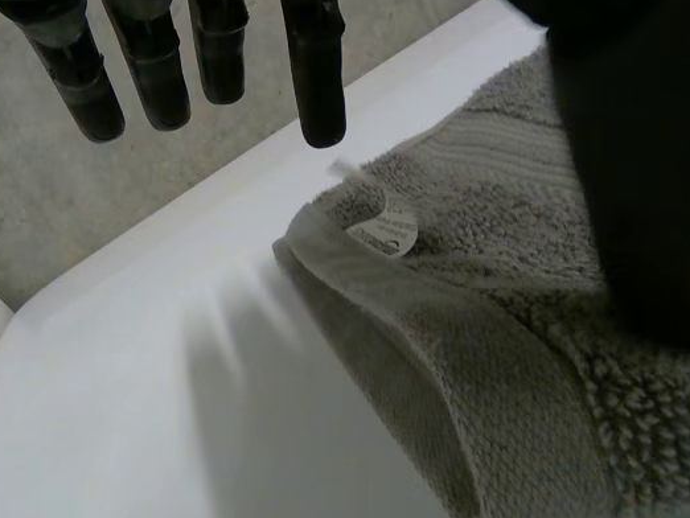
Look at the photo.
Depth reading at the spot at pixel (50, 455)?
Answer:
Approx. 232 mm
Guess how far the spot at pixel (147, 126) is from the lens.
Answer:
Approx. 530 mm
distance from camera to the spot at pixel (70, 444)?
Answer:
Approx. 230 mm
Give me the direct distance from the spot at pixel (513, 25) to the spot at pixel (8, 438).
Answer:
Approx. 493 mm
